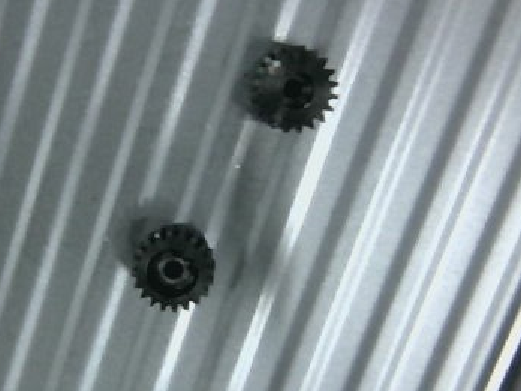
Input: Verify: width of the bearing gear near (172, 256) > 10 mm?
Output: yes
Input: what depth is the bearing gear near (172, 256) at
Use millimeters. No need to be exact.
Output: 180 mm
